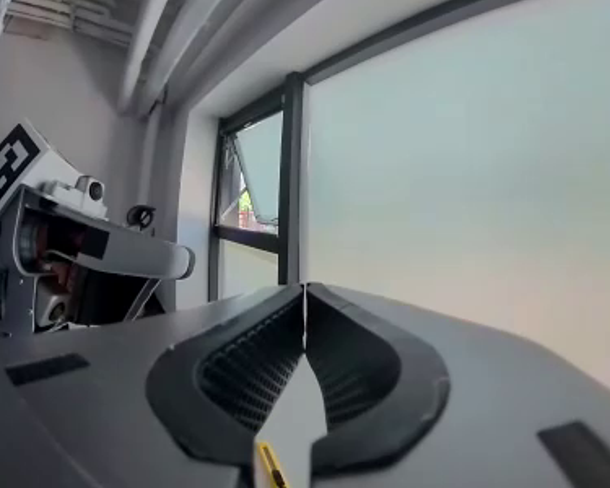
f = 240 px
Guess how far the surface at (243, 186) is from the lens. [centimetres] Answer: Around 162.7 centimetres
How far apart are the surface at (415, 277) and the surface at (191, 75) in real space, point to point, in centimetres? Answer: Around 174.0 centimetres
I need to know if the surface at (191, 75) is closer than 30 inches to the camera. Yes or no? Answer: No
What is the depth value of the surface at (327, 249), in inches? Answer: Around 41.6 inches
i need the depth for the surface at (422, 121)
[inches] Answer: Around 27.2 inches
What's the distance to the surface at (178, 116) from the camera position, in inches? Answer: Around 64.6 inches
